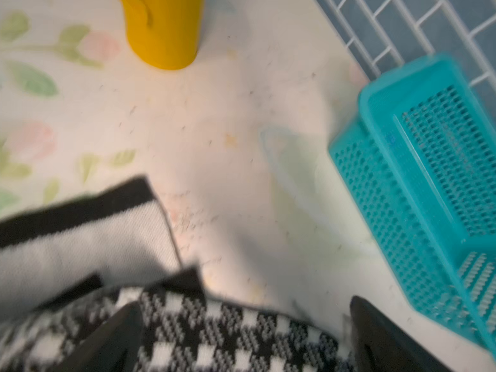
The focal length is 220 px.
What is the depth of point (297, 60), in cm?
40.9
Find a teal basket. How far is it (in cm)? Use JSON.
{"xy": [433, 179], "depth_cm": 40.6}
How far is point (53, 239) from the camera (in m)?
0.21
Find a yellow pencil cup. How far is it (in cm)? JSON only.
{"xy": [163, 13], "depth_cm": 22.1}
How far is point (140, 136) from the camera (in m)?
0.27
